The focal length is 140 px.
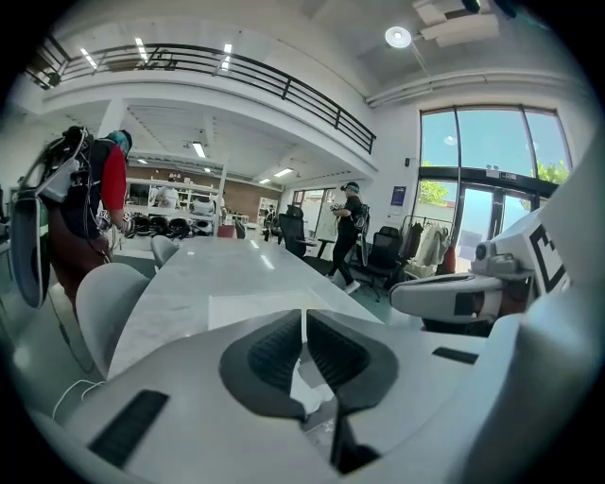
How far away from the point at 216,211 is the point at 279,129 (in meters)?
1.656

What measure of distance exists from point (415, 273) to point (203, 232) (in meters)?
4.130

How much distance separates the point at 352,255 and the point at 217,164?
3.366m

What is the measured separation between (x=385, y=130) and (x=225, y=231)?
15.064 ft

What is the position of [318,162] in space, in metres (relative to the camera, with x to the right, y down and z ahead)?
(0.434, -2.229, 3.689)

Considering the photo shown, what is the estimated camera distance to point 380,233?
2.418 meters

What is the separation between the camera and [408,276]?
265.7 centimetres

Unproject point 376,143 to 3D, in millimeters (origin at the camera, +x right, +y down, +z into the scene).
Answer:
(2023, -2688, 3188)

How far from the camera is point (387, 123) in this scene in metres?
2.877

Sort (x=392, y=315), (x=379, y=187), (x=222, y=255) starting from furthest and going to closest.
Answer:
(x=379, y=187)
(x=392, y=315)
(x=222, y=255)

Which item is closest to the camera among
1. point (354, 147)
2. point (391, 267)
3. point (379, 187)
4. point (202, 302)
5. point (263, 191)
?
point (202, 302)

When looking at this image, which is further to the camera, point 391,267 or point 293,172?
point 293,172

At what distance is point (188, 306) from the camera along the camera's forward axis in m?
0.284

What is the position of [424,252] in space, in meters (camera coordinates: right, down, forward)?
(2.166, 0.205, 2.071)

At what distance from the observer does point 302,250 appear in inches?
66.39

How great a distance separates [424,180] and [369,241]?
1.988 meters

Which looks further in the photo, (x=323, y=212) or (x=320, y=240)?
(x=323, y=212)

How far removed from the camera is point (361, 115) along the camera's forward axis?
9.279ft

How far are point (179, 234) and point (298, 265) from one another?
2.026 metres

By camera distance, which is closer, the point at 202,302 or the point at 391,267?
the point at 202,302

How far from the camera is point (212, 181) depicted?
4.751 meters

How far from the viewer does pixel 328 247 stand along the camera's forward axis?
12.621 feet

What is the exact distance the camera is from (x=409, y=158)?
2539mm
